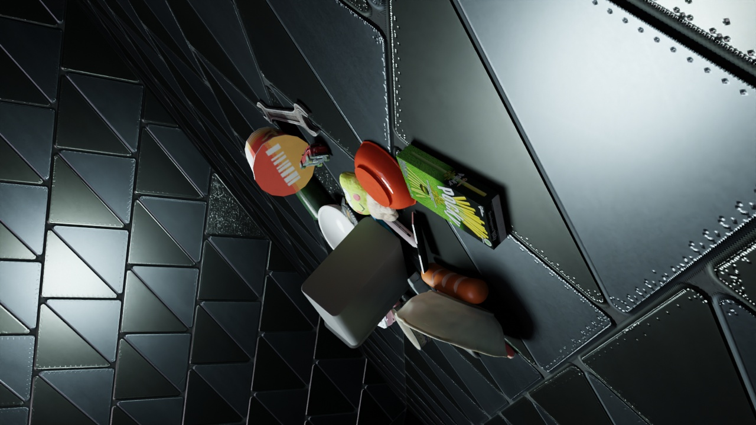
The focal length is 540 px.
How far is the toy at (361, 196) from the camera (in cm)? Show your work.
Opposite edges: (340, 174), (393, 221)
True size ~ 12.0 cm
Size in the image = sqrt((393 - 340)**2 + (221 - 174)**2) = 71 px
Depth = focal length * true size / size in the image = 540 * 12.0 / 71 = 91.3 cm
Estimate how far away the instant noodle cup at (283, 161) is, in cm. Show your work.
Opposite edges: (250, 166), (314, 166)
True size ~ 13.1 cm
Size in the image = 314 - 250 = 64 px
Depth = focal length * true size / size in the image = 540 * 13.1 / 64 = 110.5 cm
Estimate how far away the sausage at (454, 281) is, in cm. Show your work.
Opposite edges: (422, 273), (487, 297)
True size ~ 11.2 cm
Size in the image = sqrt((487 - 422)**2 + (297 - 273)**2) = 69 px
Depth = focal length * true size / size in the image = 540 * 11.2 / 69 = 87.7 cm
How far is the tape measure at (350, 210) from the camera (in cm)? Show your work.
Opposite edges: (340, 200), (359, 221)
True size ~ 5.5 cm
Size in the image = sqrt((359 - 340)**2 + (221 - 200)**2) = 28 px
Depth = focal length * true size / size in the image = 540 * 5.5 / 28 = 106.1 cm
